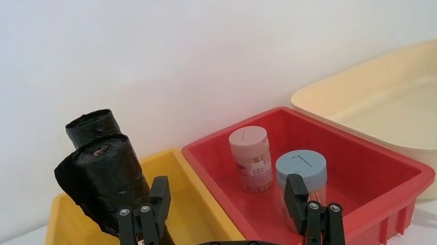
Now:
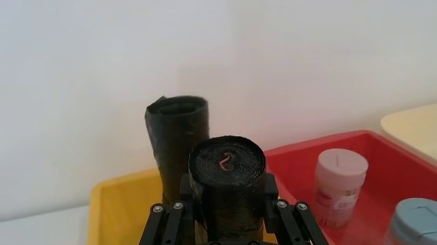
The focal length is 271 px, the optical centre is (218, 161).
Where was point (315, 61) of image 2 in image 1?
[218, 60]
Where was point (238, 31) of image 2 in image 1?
[143, 51]
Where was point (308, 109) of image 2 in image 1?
[226, 100]
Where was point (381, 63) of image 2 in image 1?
[277, 50]
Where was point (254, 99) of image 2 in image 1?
[175, 101]
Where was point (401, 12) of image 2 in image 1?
[278, 7]
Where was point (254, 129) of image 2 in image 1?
[185, 126]
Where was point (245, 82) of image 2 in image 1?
[163, 89]
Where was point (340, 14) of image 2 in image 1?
[226, 19]
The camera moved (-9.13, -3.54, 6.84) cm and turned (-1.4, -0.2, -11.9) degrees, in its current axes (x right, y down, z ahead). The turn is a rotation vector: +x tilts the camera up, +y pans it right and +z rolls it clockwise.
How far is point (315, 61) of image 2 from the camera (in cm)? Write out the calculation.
Match in image 1: (218, 60)
Lens distortion: small
Without the rotation = (218, 60) rotated by (1.4, 0.2, 11.9) degrees = (241, 55)
Parallax in x = 241 − 315 = -74 px
Pixels from centre = 241 − 218 = 23 px
Depth = (focal length × move right − pixels from centre × move ahead) ÷ parallax = (271 × (-9.13) − 23 × 6.84) ÷ (-74) = (-2474.23 − 157.32) ÷ (-74) = -2631.55 ÷ (-74) = 35.6 cm
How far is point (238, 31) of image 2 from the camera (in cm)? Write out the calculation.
Match in image 1: (143, 51)
Lens distortion: small
Without the rotation = (143, 51) rotated by (1.4, 0.2, 11.9) degrees = (168, 30)
Parallax in x = 168 − 238 = -70 px
Pixels from centre = 168 − 218 = -50 px
Depth = (focal length × move right − pixels from centre × move ahead) ÷ parallax = (271 × (-9.13) − (-50) × 6.84) ÷ (-70) = (-2474.23 − (-342)) ÷ (-70) = -2132.23 ÷ (-70) = 30.5 cm
